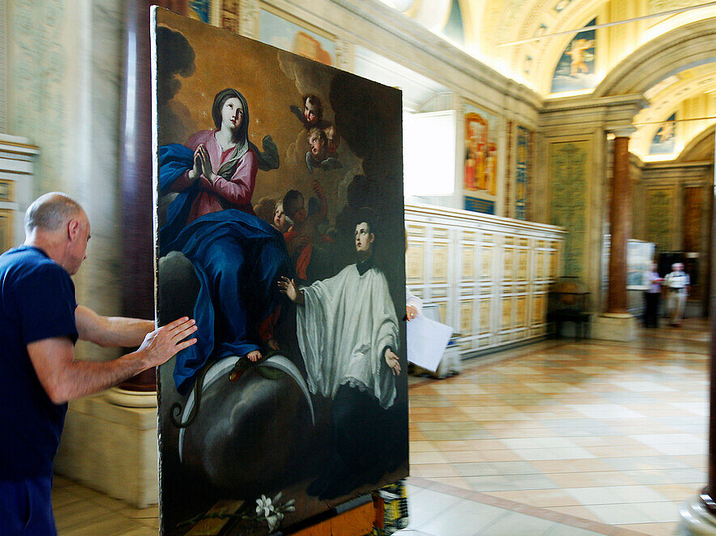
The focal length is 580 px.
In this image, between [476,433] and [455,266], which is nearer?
[476,433]

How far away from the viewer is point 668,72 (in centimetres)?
1198

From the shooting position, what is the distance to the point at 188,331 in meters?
1.80

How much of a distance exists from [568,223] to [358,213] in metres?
11.2

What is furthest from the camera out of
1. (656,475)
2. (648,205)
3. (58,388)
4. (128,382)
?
(648,205)

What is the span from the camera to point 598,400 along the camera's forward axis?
656cm

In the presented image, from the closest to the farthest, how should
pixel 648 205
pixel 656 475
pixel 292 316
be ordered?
pixel 292 316 < pixel 656 475 < pixel 648 205

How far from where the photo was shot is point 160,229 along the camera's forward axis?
1.75 metres

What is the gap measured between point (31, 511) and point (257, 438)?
704 millimetres

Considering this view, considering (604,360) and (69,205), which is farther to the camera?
(604,360)

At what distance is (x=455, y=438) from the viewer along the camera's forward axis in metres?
5.04

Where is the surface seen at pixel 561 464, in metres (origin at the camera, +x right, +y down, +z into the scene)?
(1.57, 1.52, 4.44)

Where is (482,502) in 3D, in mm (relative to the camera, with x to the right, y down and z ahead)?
(786, 1484, 3650)

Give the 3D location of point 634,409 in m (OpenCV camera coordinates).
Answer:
(2.98, 1.53, 6.19)

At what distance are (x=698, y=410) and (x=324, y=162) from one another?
5.85 metres

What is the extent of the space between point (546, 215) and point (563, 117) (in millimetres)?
2138

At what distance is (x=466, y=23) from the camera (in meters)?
9.87

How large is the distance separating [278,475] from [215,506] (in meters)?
0.25

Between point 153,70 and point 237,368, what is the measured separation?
96 cm

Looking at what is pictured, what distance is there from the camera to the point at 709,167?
18.1m

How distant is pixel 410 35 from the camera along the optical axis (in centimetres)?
823

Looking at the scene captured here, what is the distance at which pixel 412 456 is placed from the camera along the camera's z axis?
4529mm

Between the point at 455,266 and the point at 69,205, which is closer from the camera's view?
the point at 69,205
